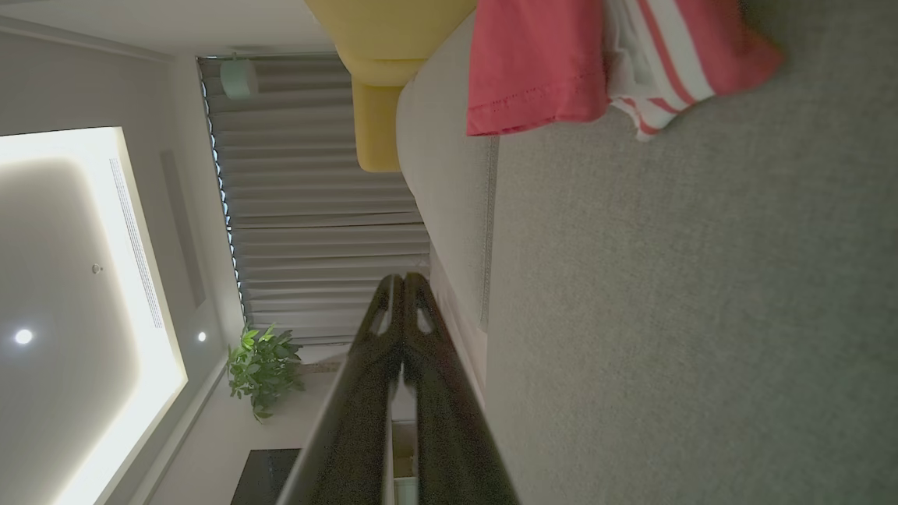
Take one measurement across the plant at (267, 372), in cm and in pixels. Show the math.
Physical size ~ 59.4 cm
Edge pixels: (228, 378), (297, 368)
Size in pixels = sqrt((297 - 228)**2 + (378 - 368)**2) = 70 px
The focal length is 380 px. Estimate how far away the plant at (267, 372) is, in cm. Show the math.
Depth = focal length * physical size / size in pixels = 380 * 59.4 / 70 = 322.5 cm
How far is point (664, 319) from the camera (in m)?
0.15
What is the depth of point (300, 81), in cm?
337.8
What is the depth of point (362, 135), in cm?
275.9
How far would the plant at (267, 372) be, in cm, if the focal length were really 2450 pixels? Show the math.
Depth = focal length * physical size / size in pixels = 2450 * 59.4 / 70 = 2079.0 cm
